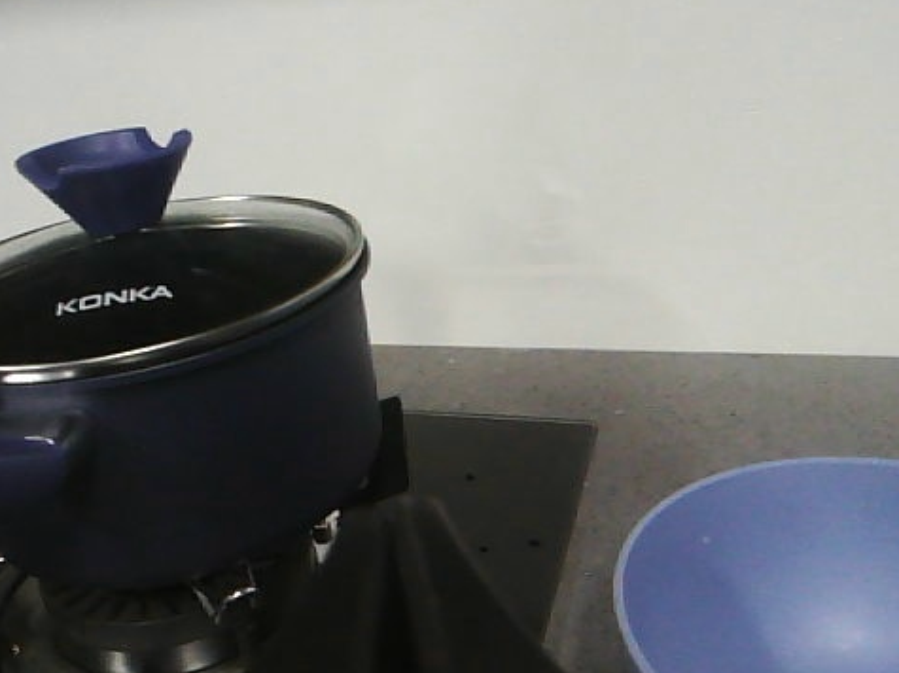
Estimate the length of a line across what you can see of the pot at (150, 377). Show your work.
Actual size ≈ 15.6 cm
Opposite edges: (61, 142), (85, 584)
Apparent size = √((85 − 61)² + (584 − 142)²) = 443 px
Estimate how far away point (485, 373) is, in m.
0.57
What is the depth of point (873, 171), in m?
0.52
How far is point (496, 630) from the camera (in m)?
0.08
